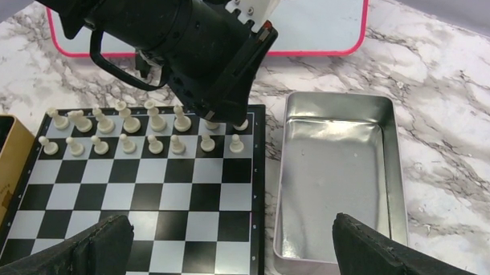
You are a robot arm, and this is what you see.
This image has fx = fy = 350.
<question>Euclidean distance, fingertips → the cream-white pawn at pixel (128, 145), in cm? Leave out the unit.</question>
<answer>28.2</answer>
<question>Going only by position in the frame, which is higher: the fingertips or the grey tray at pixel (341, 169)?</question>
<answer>the grey tray at pixel (341, 169)</answer>
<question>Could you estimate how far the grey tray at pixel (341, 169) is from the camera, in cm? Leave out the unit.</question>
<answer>38.7</answer>
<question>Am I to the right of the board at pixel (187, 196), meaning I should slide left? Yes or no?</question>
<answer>yes</answer>
